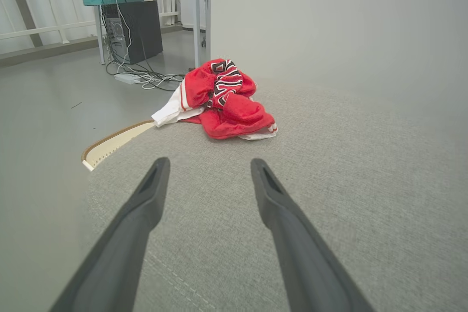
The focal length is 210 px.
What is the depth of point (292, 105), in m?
0.363
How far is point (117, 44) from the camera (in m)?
1.567
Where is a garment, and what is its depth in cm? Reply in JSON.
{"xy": [210, 102], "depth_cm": 32.3}
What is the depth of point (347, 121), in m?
0.314
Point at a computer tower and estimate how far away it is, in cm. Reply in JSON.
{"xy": [141, 13], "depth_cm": 153.4}
